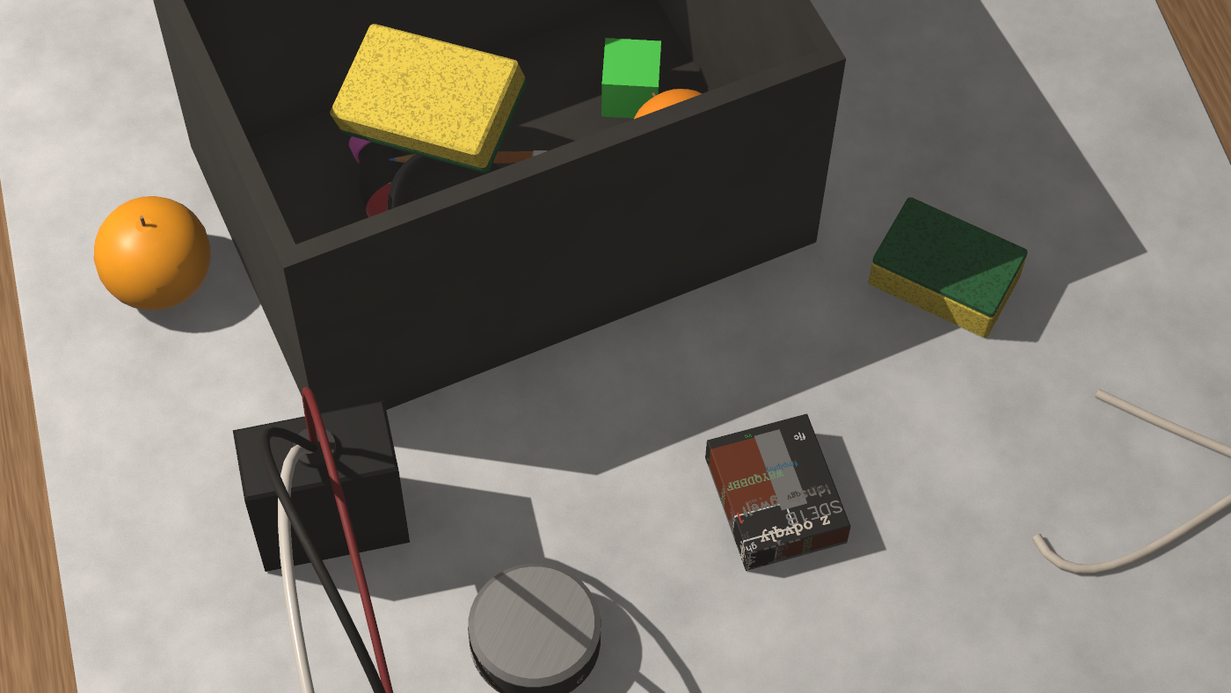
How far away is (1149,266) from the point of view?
5.501 feet

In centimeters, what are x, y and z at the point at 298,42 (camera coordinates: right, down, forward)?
(-22.2, -21.3, 164.9)

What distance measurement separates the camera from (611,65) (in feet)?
5.590

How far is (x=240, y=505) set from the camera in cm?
157.6

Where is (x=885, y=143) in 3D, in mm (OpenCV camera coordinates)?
(198, -149, 1726)

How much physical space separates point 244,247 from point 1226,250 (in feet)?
2.279

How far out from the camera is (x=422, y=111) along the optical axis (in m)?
1.575

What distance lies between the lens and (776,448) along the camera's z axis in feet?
5.152

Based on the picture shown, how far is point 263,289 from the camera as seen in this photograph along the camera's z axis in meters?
1.591

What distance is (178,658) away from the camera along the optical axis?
152.2cm

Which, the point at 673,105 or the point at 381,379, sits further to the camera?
the point at 381,379

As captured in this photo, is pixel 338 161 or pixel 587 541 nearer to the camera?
pixel 587 541

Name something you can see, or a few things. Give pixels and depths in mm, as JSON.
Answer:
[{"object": "can", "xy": [535, 630], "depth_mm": 1496}, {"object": "sponge", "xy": [429, 98], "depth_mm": 1578}]

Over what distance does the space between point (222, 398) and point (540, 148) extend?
29.9cm

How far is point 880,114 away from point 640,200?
28.8 centimetres

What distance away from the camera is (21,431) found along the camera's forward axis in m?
2.641

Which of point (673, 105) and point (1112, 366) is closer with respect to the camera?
point (673, 105)

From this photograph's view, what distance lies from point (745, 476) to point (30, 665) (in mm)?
1208
